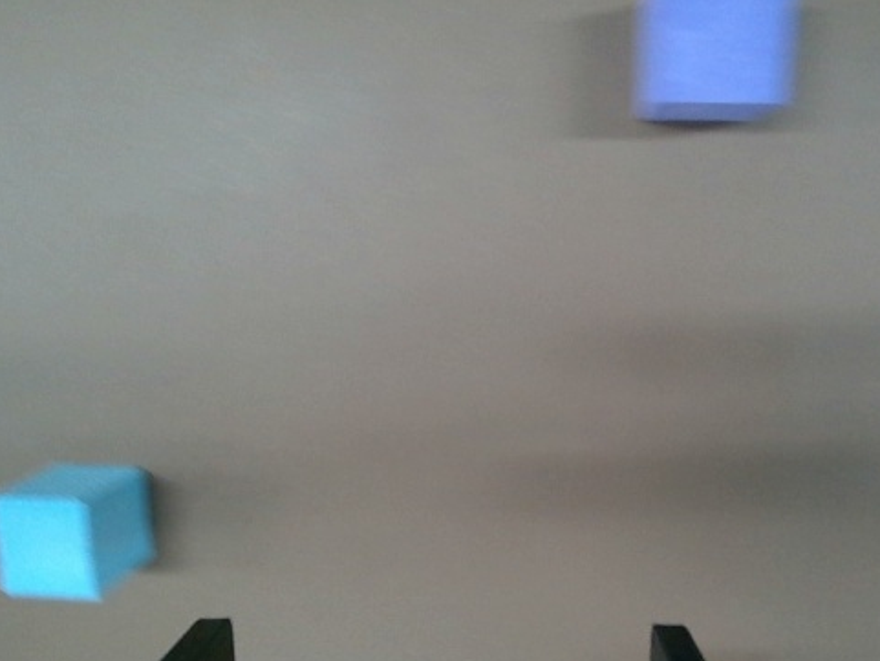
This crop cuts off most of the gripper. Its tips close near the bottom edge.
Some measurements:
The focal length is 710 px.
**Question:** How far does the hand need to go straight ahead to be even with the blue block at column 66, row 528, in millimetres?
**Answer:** 243 millimetres.

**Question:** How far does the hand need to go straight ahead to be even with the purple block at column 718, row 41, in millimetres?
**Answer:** 182 millimetres.

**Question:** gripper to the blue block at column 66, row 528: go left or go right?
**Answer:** I'd say left.

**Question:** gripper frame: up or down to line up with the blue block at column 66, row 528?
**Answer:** It's down in the gripper's frame.

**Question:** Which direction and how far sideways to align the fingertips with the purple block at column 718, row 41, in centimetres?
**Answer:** Estimate: 11.5 centimetres right.

